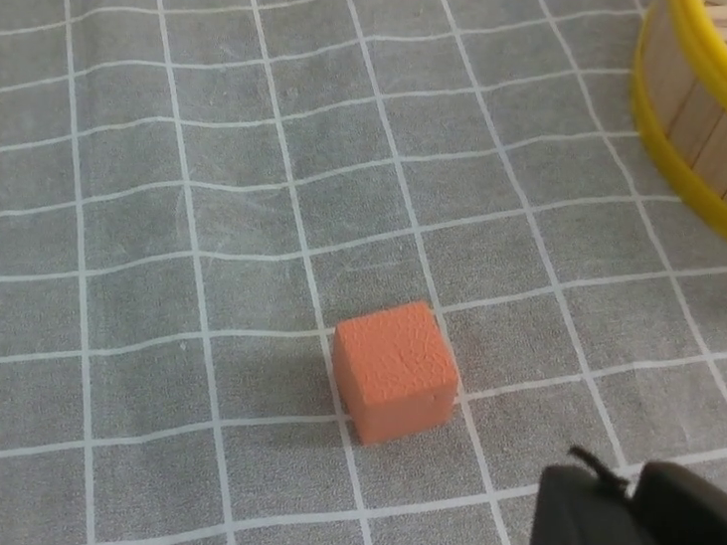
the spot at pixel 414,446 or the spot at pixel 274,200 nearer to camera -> spot at pixel 414,446
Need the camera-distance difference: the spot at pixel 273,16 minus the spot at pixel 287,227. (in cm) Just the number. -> 7.4
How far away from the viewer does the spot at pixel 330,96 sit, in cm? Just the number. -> 43.0
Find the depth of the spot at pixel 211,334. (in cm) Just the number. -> 34.9
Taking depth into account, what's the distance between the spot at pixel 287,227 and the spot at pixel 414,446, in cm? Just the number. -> 11.1
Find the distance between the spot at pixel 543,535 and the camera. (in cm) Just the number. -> 11.5
